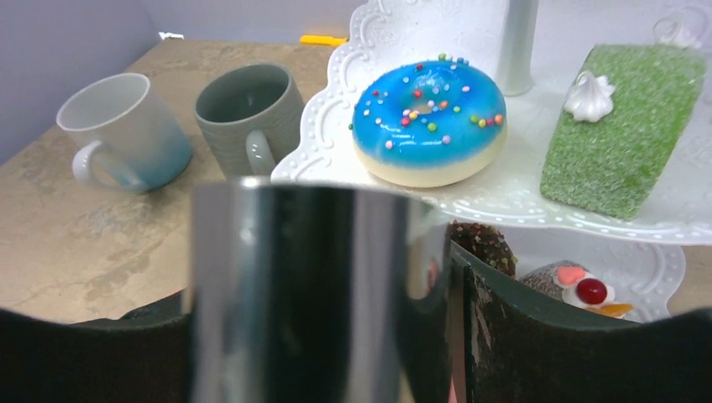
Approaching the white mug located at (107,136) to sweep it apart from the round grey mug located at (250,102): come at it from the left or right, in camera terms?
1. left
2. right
2
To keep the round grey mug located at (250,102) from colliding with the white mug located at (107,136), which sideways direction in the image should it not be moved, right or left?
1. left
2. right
1
